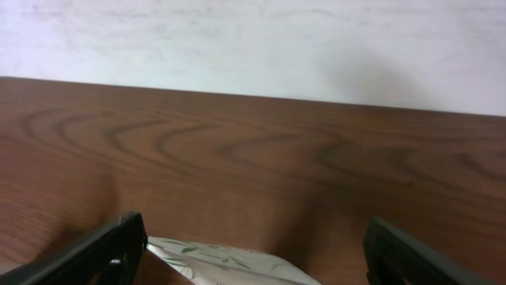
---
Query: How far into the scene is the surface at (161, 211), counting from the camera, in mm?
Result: Roughly 330mm
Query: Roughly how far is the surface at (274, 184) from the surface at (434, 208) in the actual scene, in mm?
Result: Roughly 179mm
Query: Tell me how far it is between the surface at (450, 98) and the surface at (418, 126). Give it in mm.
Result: Roughly 49mm
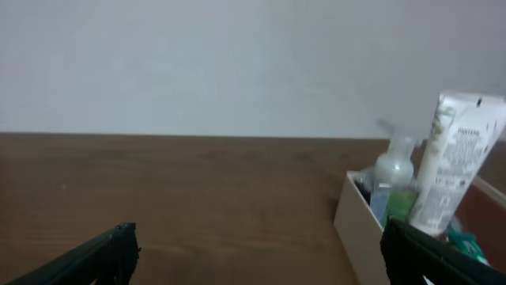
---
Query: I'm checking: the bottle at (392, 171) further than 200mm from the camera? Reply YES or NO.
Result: YES
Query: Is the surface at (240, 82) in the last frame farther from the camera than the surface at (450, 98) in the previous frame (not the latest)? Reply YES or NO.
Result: YES
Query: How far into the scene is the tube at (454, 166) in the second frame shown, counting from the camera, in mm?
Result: Roughly 300mm
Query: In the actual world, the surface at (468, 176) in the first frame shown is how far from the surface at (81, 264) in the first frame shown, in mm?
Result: Roughly 373mm
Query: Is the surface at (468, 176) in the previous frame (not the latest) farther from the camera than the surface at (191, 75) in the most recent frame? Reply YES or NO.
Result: NO
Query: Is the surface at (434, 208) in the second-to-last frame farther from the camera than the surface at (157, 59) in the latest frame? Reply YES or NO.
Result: NO
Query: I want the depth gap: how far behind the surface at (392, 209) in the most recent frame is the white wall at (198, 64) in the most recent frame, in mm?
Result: Roughly 242mm
